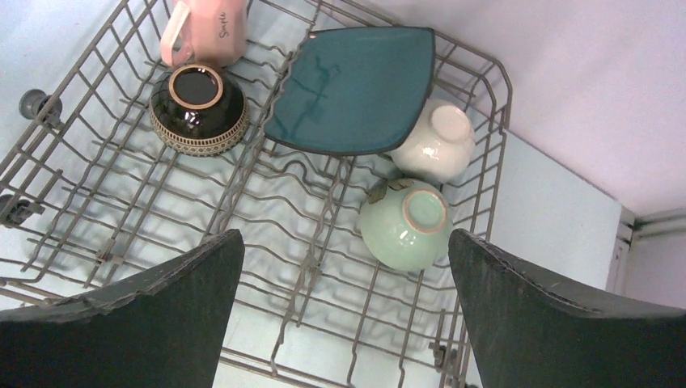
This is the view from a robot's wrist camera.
**Question:** If a pan meant to centre the pink mug at (205, 20) went the right way but far too far, which edge of the view would the pink mug at (205, 20) drift toward, right or left?
Options: left | right
**Answer:** right

**Question:** Should someone push the pink mug at (205, 20) leftward, as the camera sees it, to bring it within the gripper's reach?
Options: no | yes
**Answer:** no

